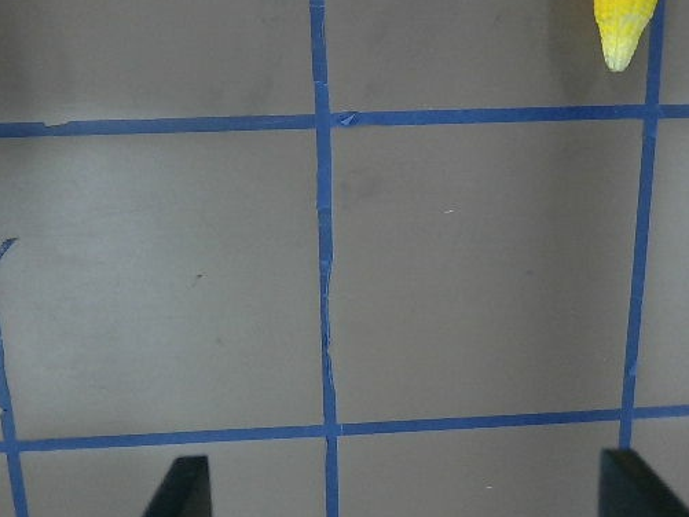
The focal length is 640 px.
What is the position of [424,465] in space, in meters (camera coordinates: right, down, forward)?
(0.064, 0.167, 0.520)

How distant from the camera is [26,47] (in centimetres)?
42.3

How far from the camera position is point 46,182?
1.467ft

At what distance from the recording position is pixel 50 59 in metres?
0.426

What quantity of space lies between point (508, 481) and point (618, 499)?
42.0cm

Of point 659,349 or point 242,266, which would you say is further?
point 659,349

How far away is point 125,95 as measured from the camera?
0.435m

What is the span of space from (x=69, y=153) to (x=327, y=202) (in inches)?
7.19

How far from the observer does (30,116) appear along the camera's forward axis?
0.435 metres

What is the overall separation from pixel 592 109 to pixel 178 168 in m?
0.298

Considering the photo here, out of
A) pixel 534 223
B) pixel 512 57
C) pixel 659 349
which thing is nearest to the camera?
pixel 512 57

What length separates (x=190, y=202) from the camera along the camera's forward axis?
456mm

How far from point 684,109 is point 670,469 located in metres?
0.295

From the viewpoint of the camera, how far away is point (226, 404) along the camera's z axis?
0.497 m

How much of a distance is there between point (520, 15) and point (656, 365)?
0.292 meters

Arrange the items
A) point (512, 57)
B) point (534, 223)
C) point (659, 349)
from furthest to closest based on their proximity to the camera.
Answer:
point (659, 349) → point (534, 223) → point (512, 57)

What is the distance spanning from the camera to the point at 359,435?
51.0 cm

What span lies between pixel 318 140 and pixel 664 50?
253 mm

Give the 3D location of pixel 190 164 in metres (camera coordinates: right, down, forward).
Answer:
(-0.108, -0.066, 0.449)

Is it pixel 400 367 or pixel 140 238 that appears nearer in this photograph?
pixel 140 238

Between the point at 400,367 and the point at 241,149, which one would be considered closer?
the point at 241,149

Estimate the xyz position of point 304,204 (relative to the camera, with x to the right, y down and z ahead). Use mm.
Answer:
(-29, -39, 460)

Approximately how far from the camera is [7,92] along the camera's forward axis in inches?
16.94
